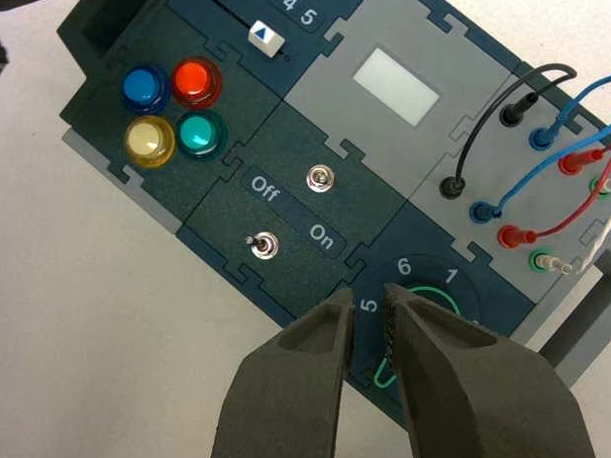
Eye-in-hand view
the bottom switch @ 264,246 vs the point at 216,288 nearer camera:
The bottom switch @ 264,246.
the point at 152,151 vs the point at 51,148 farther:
The point at 51,148.
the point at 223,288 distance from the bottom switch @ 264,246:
12 centimetres.
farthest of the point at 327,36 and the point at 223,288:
The point at 223,288.
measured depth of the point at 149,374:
38 centimetres.
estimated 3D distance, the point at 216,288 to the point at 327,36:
22 centimetres.
